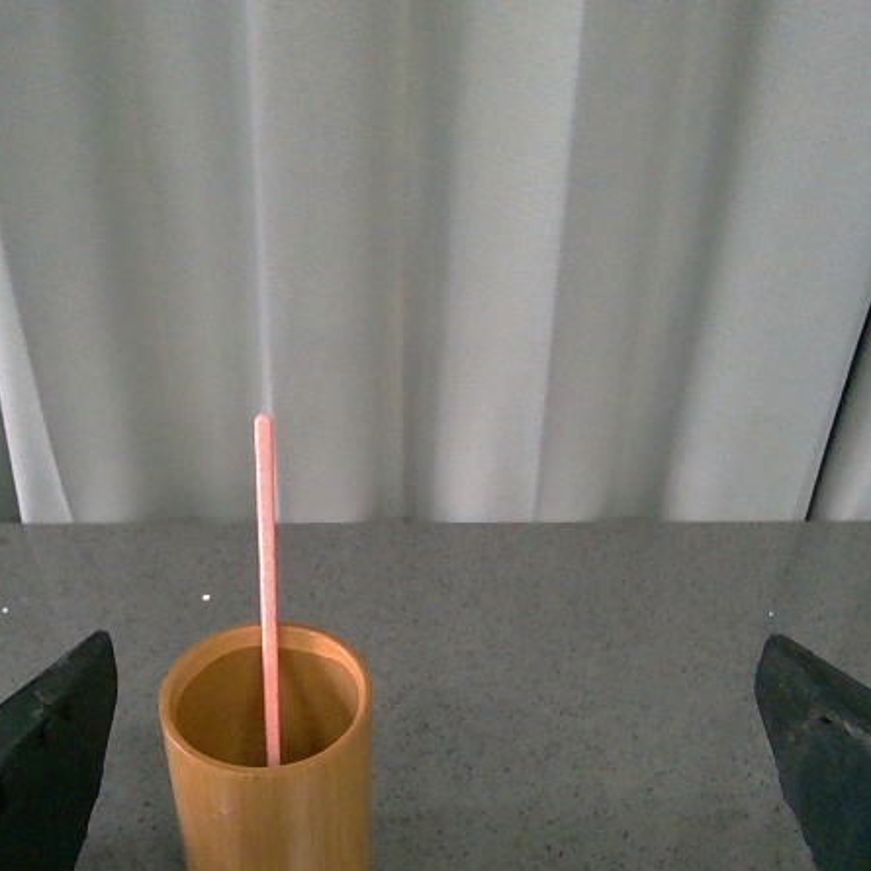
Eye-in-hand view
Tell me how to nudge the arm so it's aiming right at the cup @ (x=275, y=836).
38 mm left / 183 mm down
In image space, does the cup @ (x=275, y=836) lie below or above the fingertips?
below
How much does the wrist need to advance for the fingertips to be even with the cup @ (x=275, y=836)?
103 mm
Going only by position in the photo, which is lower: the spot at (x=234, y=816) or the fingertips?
the spot at (x=234, y=816)
